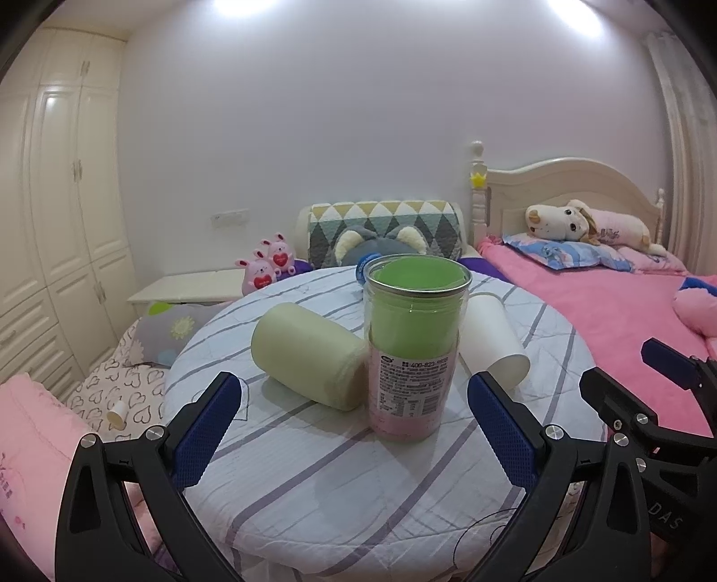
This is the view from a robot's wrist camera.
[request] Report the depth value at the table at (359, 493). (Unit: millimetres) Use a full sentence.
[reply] The table at (359, 493) is at a depth of 151 millimetres.
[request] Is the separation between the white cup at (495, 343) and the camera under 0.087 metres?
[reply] nope
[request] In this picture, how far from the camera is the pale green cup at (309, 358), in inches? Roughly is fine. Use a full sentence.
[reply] Looking through the camera, the pale green cup at (309, 358) is about 8 inches away.
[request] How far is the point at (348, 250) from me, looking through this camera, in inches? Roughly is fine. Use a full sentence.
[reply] From where the picture was taken, the point at (348, 250) is about 42 inches away.
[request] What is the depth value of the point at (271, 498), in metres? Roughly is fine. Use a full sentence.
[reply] The point at (271, 498) sits 0.15 metres from the camera.
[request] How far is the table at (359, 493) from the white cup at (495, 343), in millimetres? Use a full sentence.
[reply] The distance of the table at (359, 493) from the white cup at (495, 343) is about 163 millimetres.
